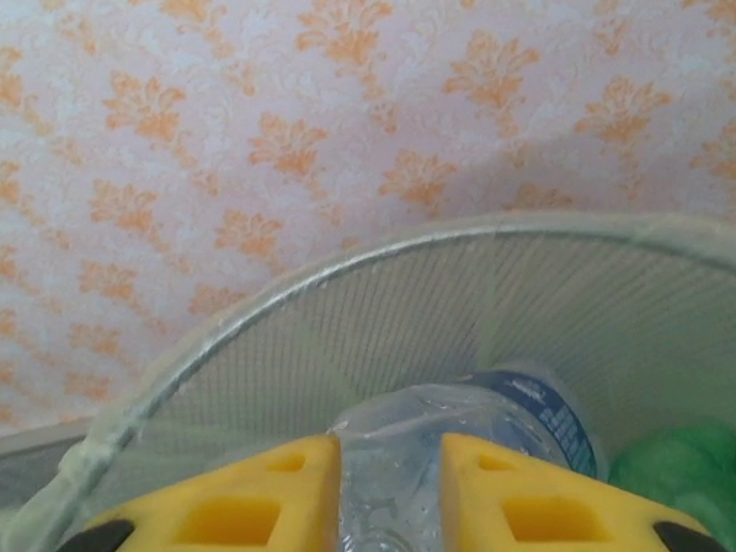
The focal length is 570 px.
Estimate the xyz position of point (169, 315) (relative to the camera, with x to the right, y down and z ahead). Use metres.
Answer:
(-0.183, 0.036, 0.533)

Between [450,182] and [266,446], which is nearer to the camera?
[266,446]

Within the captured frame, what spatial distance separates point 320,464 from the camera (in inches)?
3.17

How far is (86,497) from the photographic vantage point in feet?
0.61

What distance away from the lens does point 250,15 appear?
31.8cm

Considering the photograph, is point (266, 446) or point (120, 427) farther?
point (266, 446)

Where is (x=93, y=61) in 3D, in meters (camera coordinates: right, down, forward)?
(-0.166, -0.130, 0.343)

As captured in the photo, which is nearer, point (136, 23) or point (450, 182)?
point (136, 23)

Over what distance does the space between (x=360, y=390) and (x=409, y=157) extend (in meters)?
0.21

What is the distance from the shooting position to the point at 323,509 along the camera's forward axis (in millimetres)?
74

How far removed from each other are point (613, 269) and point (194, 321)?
44.1cm

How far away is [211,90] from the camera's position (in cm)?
35.5

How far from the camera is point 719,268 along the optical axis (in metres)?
0.14

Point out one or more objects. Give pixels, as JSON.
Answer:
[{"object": "clear bottle", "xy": [501, 416]}]

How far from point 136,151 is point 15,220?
0.13 m

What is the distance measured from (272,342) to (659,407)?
137 mm

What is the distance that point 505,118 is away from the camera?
1.199ft

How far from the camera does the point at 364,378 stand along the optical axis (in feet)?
0.75
